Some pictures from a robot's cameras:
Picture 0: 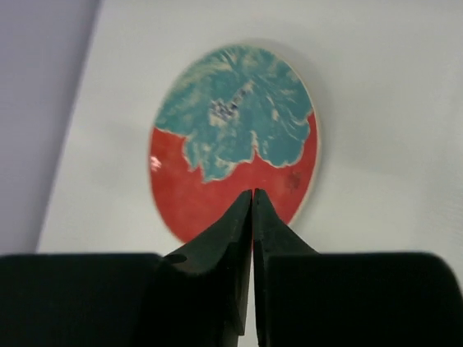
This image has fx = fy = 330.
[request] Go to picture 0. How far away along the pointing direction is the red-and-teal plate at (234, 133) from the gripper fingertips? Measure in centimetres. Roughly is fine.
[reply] 15
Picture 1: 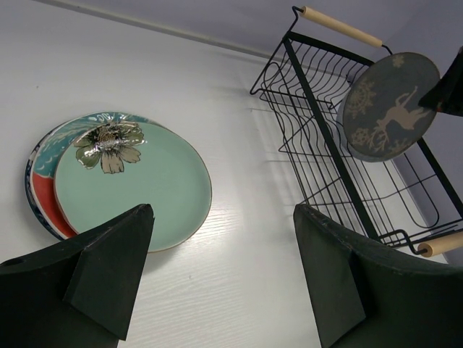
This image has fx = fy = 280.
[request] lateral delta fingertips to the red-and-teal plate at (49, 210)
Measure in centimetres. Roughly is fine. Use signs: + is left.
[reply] 19
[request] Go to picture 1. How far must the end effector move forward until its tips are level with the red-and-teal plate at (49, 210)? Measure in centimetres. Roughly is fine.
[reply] 8
